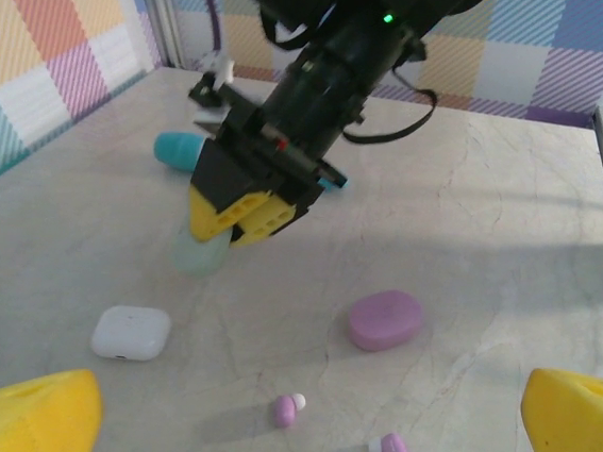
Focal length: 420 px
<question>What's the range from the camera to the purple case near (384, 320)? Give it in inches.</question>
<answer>13.0 inches from the camera.</answer>
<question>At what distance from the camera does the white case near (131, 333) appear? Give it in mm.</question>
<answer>I'd say 329 millimetres.</answer>
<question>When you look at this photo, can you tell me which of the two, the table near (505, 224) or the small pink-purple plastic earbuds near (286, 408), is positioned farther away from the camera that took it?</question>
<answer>My answer is the table.</answer>
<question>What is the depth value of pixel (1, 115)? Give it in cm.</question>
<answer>Roughly 55.0 centimetres.</answer>
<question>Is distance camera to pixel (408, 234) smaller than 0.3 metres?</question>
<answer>no</answer>
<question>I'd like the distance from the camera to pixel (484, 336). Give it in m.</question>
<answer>Roughly 0.338 metres from the viewpoint.</answer>
